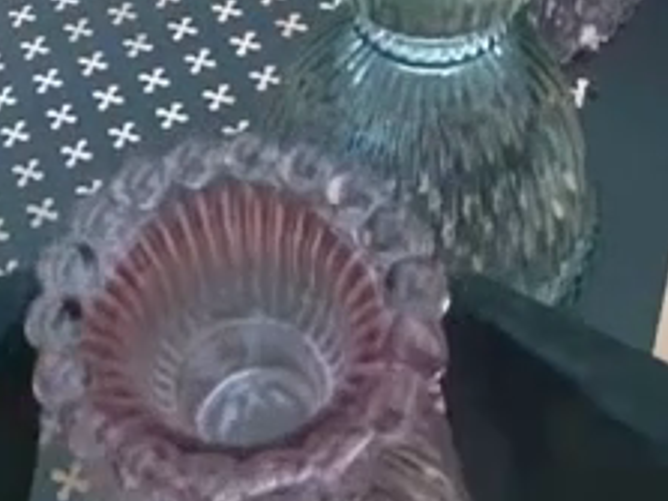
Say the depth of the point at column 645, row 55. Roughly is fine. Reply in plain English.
8 inches or so.

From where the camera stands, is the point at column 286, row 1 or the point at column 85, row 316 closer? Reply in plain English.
Pretty sure it's the point at column 85, row 316.

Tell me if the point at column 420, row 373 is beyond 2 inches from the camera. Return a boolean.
True

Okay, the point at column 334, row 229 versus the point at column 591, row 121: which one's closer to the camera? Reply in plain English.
I'd say the point at column 334, row 229.

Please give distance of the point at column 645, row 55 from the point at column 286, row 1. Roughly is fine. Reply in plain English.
Around 3 inches, point to point.

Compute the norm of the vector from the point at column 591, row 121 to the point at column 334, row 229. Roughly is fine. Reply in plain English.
approx 5 inches

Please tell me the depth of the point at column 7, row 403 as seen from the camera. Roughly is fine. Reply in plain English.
Around 3 inches.

